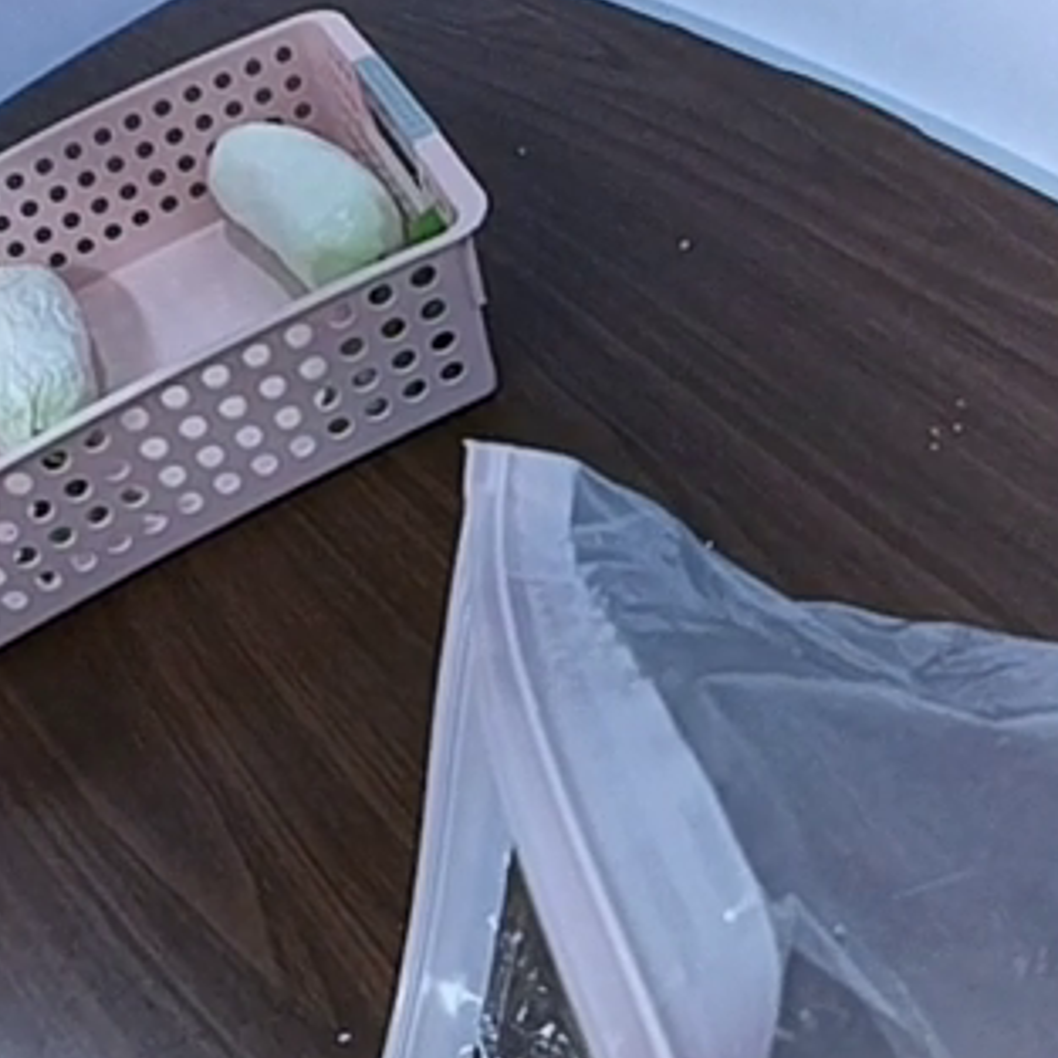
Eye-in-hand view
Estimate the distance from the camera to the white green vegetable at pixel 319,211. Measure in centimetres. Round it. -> 41cm.
